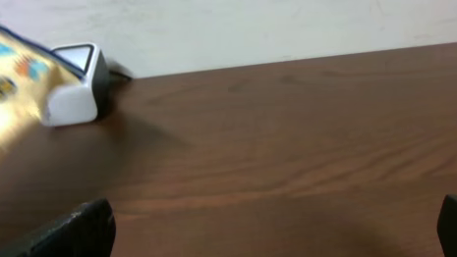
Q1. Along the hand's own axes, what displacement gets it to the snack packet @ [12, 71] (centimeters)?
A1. Move the gripper 18.0 centimeters left, 0.7 centimeters up and 13.7 centimeters forward.

